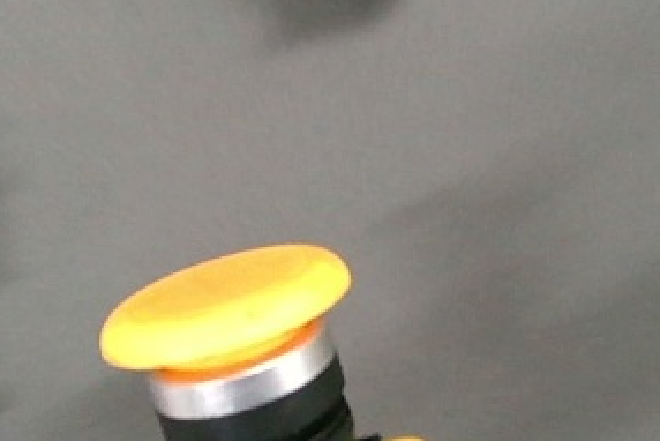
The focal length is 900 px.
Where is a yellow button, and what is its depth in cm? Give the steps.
Pixel: (229, 310)
Edge pixels: (102, 348), (349, 277)
Apparent size = √((349 − 102)² + (348 − 277)²) = 257 px
Actual size ≈ 3.8 cm
Distance = focal length × actual size / apparent size = 900 × 3.8 / 257 = 13.3 cm
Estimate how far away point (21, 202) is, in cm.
22.4
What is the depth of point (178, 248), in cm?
22.8
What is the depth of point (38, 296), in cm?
22.9
